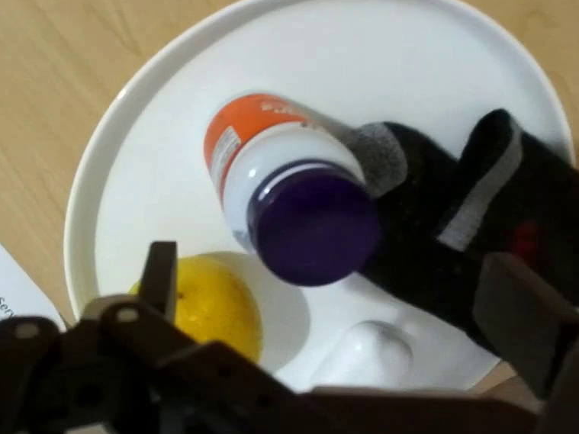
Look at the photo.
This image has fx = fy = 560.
Operator: how far away is the lemon @ column 216, row 312 from the camera in this shot
Tell me briefly.
Robot: 0.241 m.
Operator: What's the minimum gripper opening that fits around the bottle @ column 287, row 175? Tell me briefly.
Robot: Close to 0.049 m.
